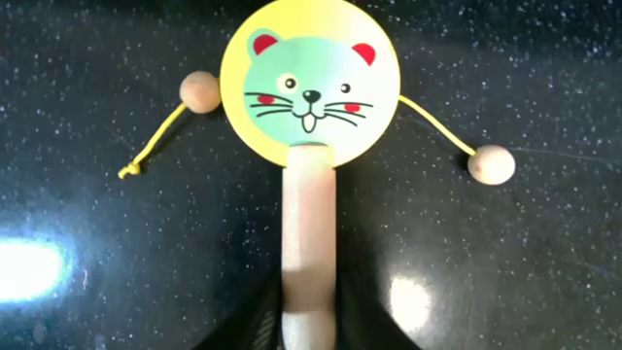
- Seen from the camera, does reaching the small wooden bead seen at [199, 91] from its right put the hand between the yellow cat-faced wooden rattle drum and the small wooden bead seen at [199, 91]?
[1] no [2] yes
- [2]
- To make the small wooden bead seen at [199, 91] bump the yellow cat-faced wooden rattle drum by a sideways shove, should the shove go rightward or leftward, as the camera sees it?
[1] leftward [2] rightward
- [2]
